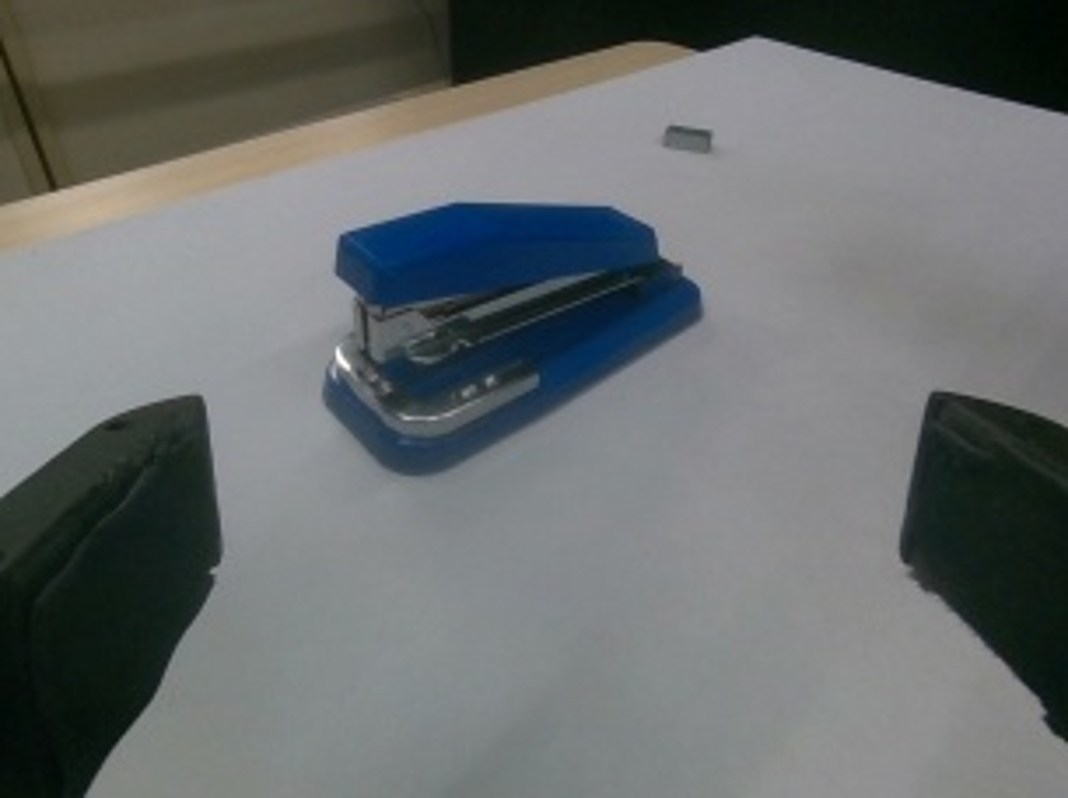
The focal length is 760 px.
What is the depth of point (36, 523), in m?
0.062
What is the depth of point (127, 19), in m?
1.272
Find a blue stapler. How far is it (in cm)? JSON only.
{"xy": [519, 299], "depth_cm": 23.9}
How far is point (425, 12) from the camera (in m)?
1.618
